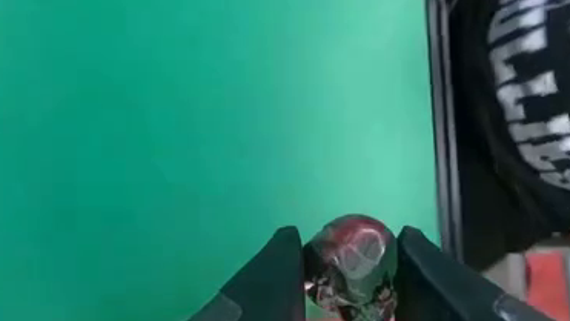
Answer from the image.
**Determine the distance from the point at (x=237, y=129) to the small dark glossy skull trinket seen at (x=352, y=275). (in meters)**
Approximately 0.146 meters

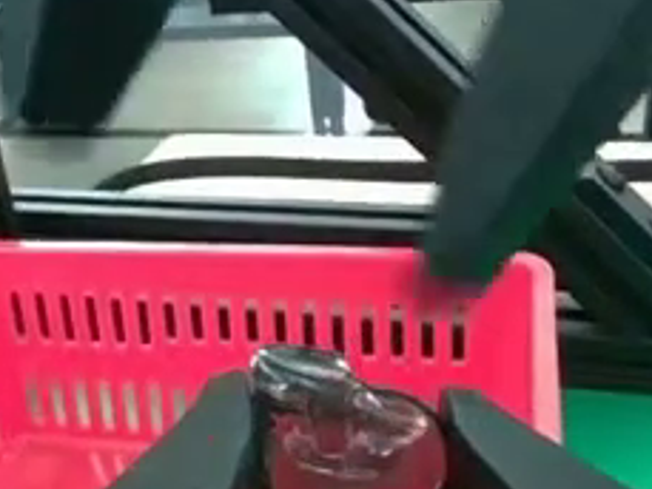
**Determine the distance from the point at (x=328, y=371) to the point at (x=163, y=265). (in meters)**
Approximately 0.115 meters

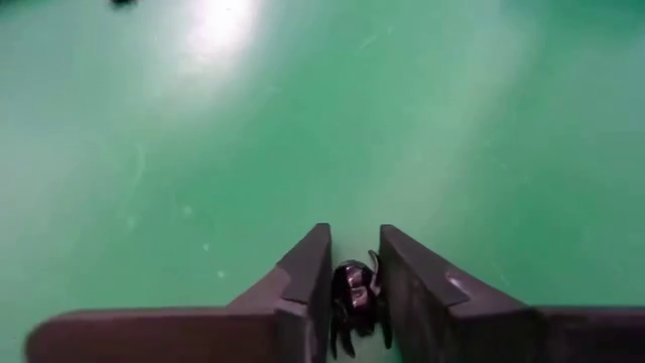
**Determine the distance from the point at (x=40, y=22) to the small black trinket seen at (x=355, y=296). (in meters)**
Approximately 0.223 meters

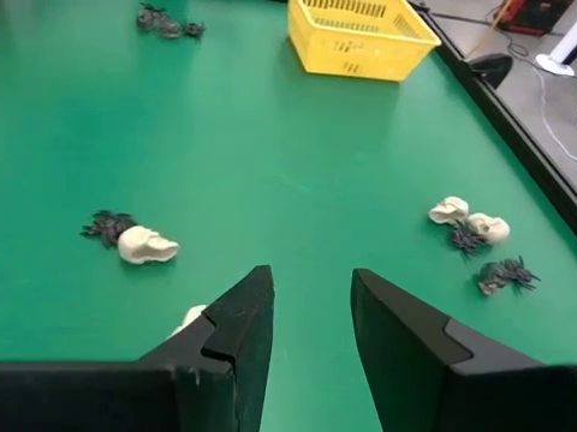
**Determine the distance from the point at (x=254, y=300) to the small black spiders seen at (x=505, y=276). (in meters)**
Approximately 0.269 meters

